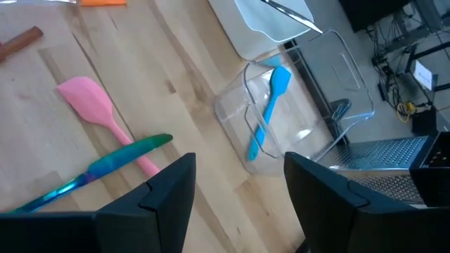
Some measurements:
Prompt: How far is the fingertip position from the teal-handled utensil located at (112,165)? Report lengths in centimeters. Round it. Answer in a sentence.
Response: The gap from the gripper tips to the teal-handled utensil located at (112,165) is around 21 cm.

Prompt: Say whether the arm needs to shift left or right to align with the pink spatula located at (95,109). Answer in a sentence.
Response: In the photo, the pink spatula located at (95,109) is found to the left of the gripper.

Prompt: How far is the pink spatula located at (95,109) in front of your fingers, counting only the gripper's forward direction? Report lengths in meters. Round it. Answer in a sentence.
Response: Along the gripper's pointing direction, the pink spatula located at (95,109) lies ahead of the fingertips by 0.17 m.

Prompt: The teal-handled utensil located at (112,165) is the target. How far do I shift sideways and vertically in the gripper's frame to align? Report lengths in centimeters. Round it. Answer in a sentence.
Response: Aligning the claw with the teal-handled utensil located at (112,165) in the tool frame takes 14 cm left and 8 cm down.

